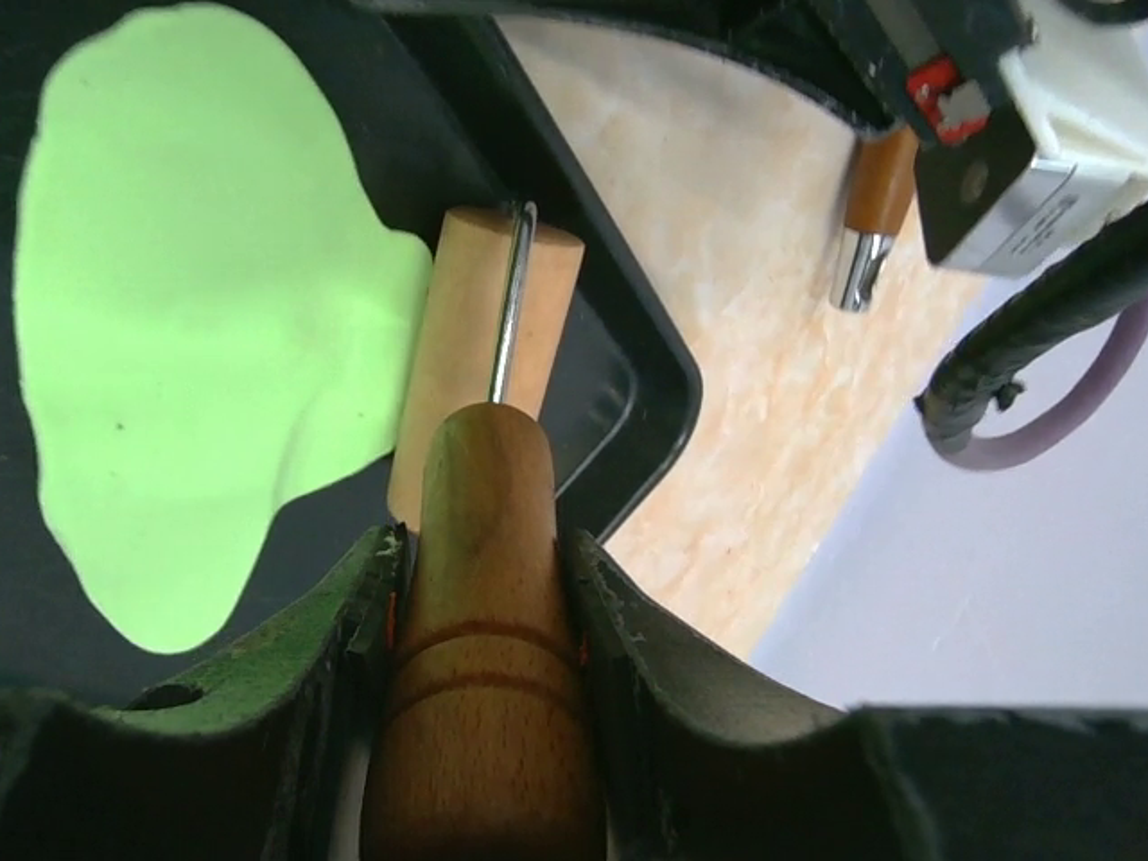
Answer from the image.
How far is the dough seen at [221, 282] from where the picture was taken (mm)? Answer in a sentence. Looking through the camera, the dough seen at [221, 282] is about 196 millimetres away.
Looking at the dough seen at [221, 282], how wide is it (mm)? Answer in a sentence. Width-wise, the dough seen at [221, 282] comes in at 100 millimetres.
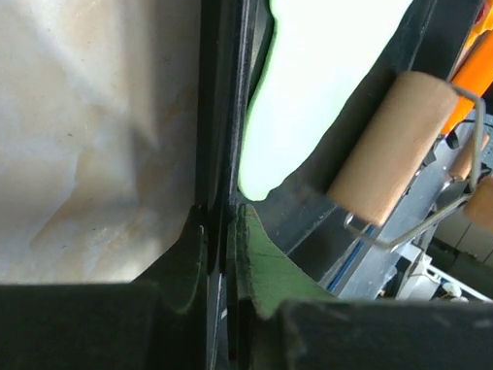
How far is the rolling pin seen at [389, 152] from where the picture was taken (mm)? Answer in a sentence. Looking through the camera, the rolling pin seen at [389, 152] is about 260 millimetres away.
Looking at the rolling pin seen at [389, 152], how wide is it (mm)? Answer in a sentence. Width-wise, the rolling pin seen at [389, 152] comes in at 40 millimetres.
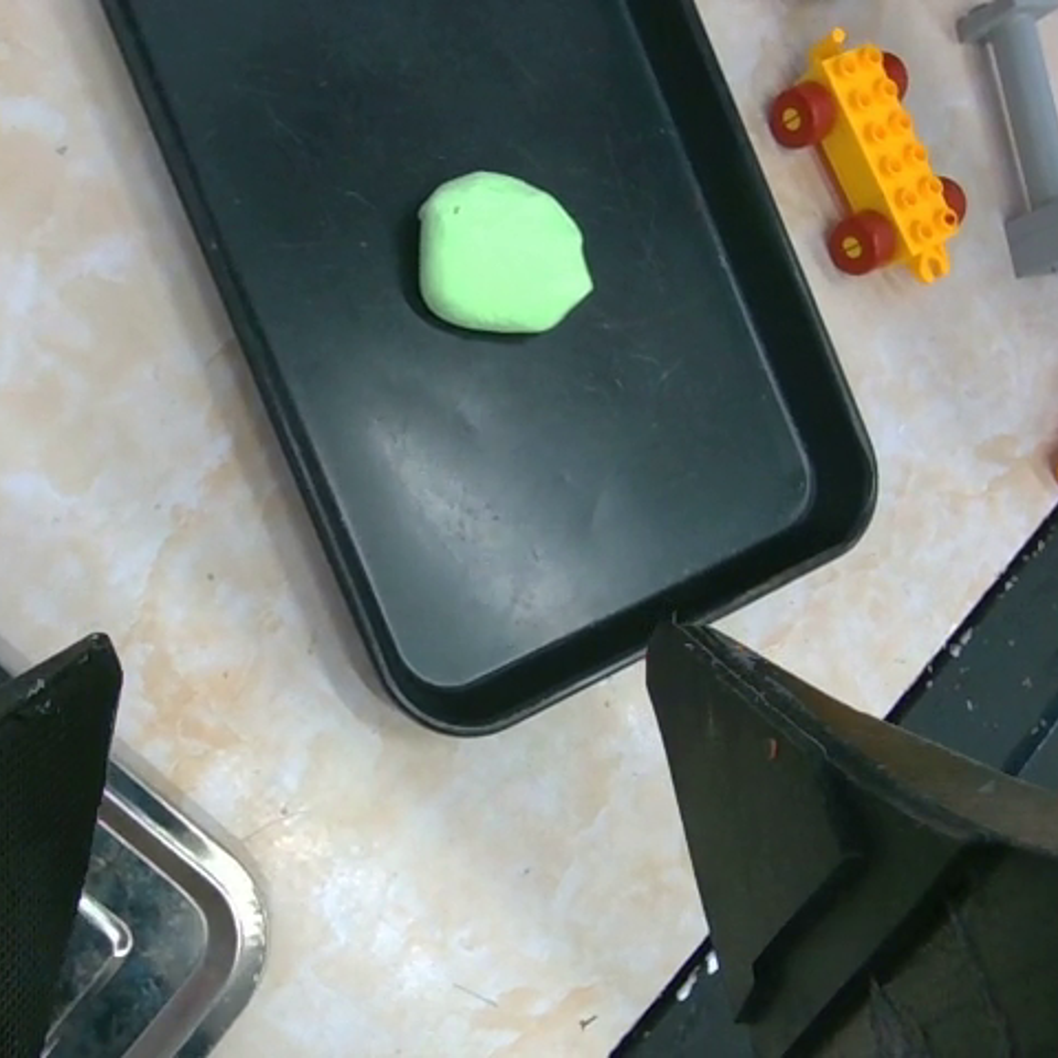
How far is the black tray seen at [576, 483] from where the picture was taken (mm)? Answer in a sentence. Looking through the camera, the black tray seen at [576, 483] is about 392 millimetres away.
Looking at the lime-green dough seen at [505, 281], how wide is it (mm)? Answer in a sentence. Width-wise, the lime-green dough seen at [505, 281] comes in at 65 millimetres.
